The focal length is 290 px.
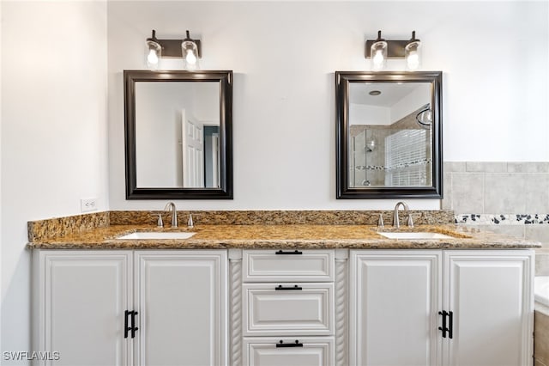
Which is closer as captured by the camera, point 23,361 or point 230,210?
point 23,361

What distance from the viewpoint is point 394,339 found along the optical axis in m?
1.45

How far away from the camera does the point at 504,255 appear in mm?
1438

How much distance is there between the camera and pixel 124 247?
56.1 inches

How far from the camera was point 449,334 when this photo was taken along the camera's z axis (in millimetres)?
1433

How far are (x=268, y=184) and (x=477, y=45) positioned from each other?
5.80ft

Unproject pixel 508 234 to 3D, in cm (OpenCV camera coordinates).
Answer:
(162, 36, 199)

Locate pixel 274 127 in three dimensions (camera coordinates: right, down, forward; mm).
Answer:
(3, -390, 2021)

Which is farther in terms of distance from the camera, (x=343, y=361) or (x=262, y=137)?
(x=262, y=137)

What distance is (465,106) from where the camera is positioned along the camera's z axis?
202cm

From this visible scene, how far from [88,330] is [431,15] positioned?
9.43 ft

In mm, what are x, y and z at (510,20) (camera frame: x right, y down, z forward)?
(1680, -1156, 2039)

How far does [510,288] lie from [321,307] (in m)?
0.95

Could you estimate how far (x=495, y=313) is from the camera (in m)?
1.44

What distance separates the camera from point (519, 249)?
1433 mm

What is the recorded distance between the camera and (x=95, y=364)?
1433 millimetres

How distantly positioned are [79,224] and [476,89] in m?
2.76

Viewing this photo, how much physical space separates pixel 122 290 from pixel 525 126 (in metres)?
2.76

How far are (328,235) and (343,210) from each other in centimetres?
46

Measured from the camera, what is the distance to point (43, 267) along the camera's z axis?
142 centimetres

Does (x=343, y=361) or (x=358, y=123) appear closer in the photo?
(x=343, y=361)
